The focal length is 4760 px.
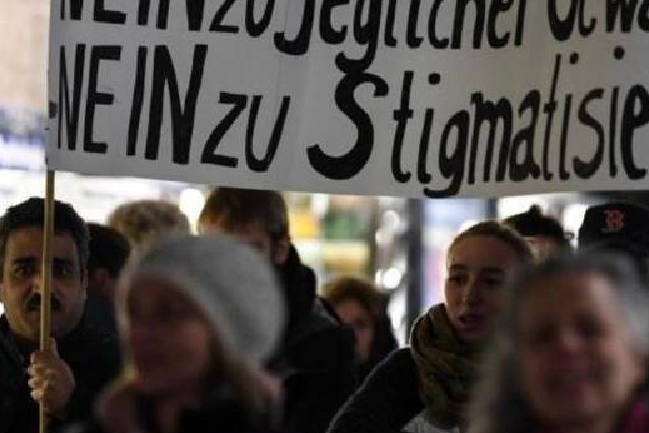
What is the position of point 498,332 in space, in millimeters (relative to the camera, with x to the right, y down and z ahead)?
(280, 186, 7658)

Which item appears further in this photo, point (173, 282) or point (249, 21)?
point (249, 21)

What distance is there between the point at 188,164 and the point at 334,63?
1.72 feet

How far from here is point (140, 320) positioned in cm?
809

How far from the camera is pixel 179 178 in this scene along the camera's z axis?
12.4m

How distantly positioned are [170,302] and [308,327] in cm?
558

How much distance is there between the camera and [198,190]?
26.9m

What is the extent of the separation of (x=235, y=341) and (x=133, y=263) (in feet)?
1.51

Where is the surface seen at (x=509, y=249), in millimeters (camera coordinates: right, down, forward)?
(467, 84, 12011)

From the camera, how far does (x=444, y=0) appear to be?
12.7 m

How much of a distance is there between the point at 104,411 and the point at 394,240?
83.0 ft

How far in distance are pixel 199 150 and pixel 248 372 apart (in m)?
4.41

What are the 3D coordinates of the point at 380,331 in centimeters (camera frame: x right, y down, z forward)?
(24, 49, 2032)

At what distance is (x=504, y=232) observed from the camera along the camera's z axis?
12175 mm

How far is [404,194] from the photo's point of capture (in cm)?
1253

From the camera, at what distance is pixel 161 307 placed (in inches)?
318

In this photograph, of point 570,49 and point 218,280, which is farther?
point 570,49

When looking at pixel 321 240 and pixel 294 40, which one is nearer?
pixel 294 40

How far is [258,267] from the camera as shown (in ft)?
27.1

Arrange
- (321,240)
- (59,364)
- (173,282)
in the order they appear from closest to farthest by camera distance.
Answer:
(173,282), (59,364), (321,240)

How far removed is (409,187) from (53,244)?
95cm

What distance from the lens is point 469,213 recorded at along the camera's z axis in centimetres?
3546

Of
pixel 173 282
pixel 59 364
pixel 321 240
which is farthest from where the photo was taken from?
pixel 321 240
